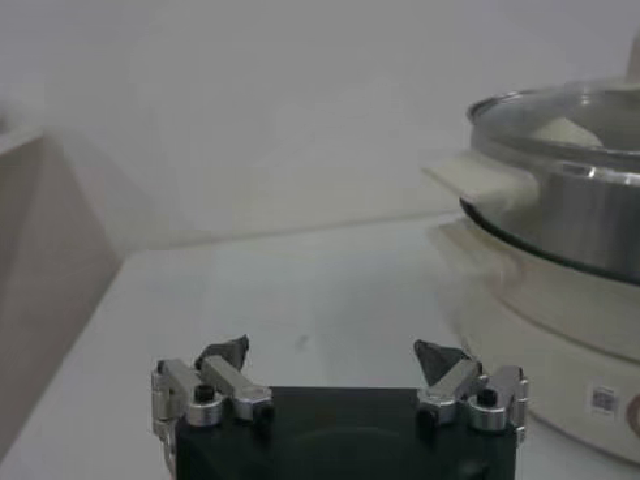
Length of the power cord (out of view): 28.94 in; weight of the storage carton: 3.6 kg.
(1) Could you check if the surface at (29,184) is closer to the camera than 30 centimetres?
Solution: Nope.
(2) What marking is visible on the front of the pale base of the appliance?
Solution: A small square code label
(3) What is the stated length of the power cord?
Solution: The stated length of the power cord is 28.94 in.
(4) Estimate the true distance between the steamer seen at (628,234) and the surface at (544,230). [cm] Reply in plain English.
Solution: They're about 4.6 centimetres apart.
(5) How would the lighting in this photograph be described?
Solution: Dim and fairly even
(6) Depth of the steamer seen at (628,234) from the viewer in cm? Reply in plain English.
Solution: Looks like 23.2 centimetres.
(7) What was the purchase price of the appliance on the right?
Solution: The price of the appliance cannot be determined from the photograph.
